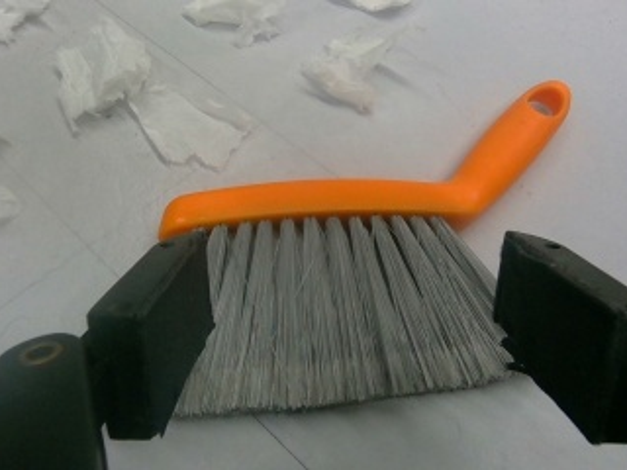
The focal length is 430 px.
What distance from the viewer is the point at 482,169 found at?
0.178 m

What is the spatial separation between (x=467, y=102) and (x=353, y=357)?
0.149m

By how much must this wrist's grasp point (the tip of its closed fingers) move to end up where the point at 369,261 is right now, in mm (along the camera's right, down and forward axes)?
(11, 3, 41)

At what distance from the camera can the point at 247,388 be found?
131mm

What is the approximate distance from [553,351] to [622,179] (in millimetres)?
166

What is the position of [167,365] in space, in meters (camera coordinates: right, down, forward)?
(-0.025, 0.023, 0.074)

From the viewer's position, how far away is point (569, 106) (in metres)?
0.207

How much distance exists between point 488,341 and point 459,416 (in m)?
0.026

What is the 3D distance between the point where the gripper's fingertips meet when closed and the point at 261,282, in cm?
4.5

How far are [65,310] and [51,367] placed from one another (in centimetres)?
9.4

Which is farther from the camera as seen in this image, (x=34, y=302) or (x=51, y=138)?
(x=51, y=138)

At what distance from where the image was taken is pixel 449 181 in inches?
6.89

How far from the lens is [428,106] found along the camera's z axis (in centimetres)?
21.3

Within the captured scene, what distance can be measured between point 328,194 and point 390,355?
6.2 centimetres

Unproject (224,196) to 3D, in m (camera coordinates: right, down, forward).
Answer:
(-0.034, -0.014, 0.161)

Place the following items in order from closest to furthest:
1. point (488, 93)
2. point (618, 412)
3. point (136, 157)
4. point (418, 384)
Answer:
point (618, 412), point (418, 384), point (136, 157), point (488, 93)

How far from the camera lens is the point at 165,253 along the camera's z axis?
0.087 meters

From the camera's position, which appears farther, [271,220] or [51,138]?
[51,138]

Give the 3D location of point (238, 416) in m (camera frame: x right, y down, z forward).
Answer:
(-0.023, 0.056, 0.132)

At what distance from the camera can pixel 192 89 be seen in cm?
20.2

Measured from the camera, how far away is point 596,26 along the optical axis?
26.6cm

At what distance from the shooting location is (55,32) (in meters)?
0.213

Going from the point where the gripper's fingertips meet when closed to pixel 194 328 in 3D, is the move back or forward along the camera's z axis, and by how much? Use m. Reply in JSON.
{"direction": "back", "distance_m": 0.025}

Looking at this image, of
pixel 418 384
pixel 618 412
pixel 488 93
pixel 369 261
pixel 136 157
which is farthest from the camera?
pixel 488 93

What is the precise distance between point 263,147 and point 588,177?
0.153m

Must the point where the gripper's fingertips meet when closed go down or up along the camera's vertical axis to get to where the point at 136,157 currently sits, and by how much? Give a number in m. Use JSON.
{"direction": "up", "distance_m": 0.039}

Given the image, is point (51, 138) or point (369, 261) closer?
point (369, 261)
